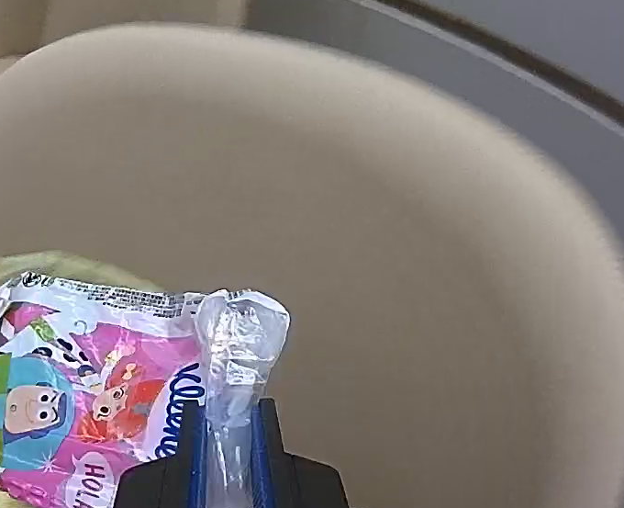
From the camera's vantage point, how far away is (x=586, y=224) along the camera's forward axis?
0.587ft

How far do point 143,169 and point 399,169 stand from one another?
10.6 centimetres

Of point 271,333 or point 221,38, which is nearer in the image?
point 271,333

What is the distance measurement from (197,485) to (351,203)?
13.1 cm

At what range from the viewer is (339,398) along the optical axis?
0.220 meters

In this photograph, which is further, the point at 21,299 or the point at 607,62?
the point at 607,62

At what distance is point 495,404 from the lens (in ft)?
0.633

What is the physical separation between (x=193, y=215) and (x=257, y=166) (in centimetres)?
3.5

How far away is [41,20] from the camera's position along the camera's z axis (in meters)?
1.028

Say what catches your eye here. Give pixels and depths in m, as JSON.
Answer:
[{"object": "pink cartoon tissue packet", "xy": [59, 395], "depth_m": 0.134}]

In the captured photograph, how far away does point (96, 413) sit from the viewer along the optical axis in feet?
0.430

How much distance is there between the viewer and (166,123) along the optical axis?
0.221 metres

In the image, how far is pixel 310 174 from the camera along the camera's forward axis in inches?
8.12

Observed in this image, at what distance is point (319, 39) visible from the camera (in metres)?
0.695

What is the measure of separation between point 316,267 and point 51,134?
0.443 feet

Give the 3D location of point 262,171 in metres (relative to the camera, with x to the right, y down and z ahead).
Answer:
(-0.018, -0.031, 0.213)

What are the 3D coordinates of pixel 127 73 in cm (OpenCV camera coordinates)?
(-7.7, -7.8, 22.4)

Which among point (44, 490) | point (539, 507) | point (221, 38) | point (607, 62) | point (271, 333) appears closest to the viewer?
point (44, 490)
